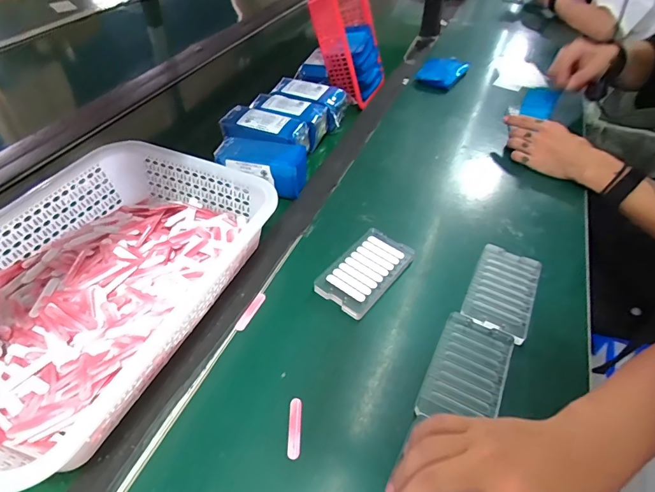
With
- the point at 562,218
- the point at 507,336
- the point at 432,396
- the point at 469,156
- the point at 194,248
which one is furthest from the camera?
the point at 469,156

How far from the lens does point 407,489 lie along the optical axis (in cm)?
28.2

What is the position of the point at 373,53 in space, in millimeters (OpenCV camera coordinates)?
(91, -384, 787)

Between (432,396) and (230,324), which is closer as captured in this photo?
(432,396)

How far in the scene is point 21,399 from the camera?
0.354 metres

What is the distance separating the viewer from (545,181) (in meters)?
0.630

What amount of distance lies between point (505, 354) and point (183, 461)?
1.035 feet

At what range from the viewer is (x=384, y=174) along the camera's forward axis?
2.052 ft

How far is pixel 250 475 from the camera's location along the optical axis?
327 millimetres

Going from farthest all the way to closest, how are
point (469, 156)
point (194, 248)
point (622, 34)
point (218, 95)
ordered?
point (218, 95) > point (622, 34) > point (469, 156) > point (194, 248)

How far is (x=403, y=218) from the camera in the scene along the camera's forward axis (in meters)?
0.549

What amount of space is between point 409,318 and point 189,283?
0.249 m

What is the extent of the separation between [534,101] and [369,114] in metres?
0.291

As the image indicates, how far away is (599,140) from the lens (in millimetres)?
1014

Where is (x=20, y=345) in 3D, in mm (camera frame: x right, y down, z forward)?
(-298, 96, 382)

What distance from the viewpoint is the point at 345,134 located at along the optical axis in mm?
704

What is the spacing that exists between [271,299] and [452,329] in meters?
0.200

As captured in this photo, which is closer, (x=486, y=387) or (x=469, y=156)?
(x=486, y=387)

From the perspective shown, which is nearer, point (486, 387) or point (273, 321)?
point (486, 387)

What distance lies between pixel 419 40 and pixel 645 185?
0.684 m

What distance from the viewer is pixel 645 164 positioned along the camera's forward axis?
1.014 m

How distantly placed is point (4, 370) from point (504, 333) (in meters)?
0.490

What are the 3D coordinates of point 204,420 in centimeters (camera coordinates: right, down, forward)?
(-10.9, 15.5, 35.0)
